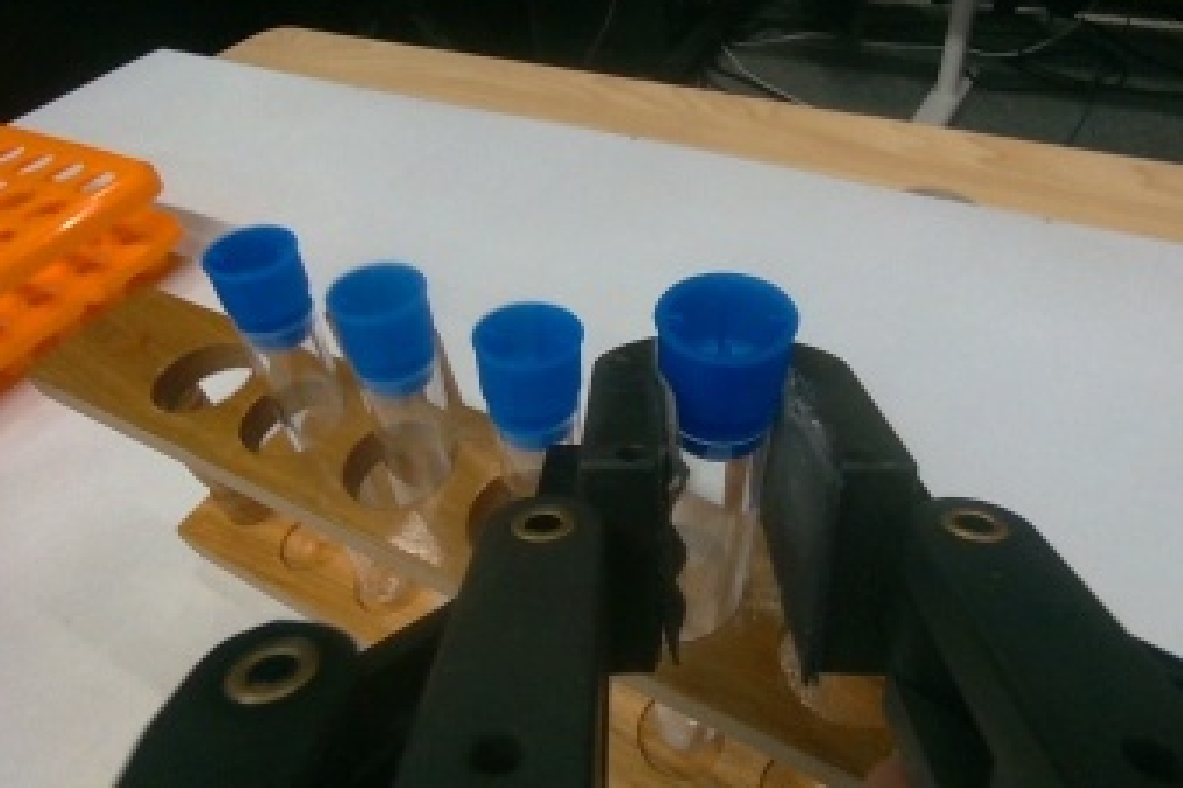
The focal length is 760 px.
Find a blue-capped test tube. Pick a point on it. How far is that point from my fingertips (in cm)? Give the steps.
Where the fingertips would meet: at (699, 411), depth ≈ 11.2 cm
Blue-capped test tube: at (379, 313), depth ≈ 12.1 cm
Ahead = object depth − fingertip depth = 12.1 − 11.2 = 0.9 cm
Right of the fingertips ≈ -5.0 cm
Down from the fingertips ≈ -1.5 cm
Straight-line distance = √(ahead² + right² + down²) = √(0.9² + (-5.0)² + (-1.5)²) = 5.3 cm
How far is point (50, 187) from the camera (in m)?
0.321
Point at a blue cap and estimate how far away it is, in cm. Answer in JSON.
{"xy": [530, 334], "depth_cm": 11.4}
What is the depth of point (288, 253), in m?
0.134
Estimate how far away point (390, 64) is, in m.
0.539
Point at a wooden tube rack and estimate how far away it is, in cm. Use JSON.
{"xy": [131, 372], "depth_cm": 17.5}
